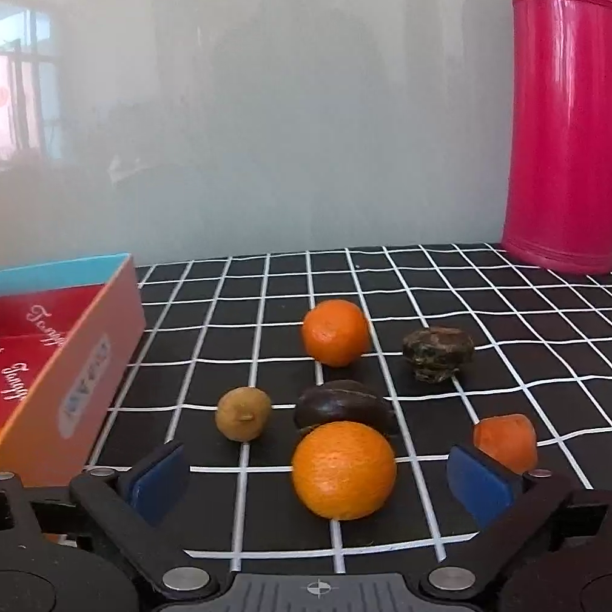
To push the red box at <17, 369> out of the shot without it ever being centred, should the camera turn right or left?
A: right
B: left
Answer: A
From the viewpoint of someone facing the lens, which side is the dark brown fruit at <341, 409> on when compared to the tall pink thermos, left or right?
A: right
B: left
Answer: A
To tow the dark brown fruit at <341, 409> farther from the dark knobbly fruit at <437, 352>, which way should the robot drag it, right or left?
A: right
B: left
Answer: B
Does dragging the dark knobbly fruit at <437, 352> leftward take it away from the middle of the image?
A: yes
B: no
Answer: B
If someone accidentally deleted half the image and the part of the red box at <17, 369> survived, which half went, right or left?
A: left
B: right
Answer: B
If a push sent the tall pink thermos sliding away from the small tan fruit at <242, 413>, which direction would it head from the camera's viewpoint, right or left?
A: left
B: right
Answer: B
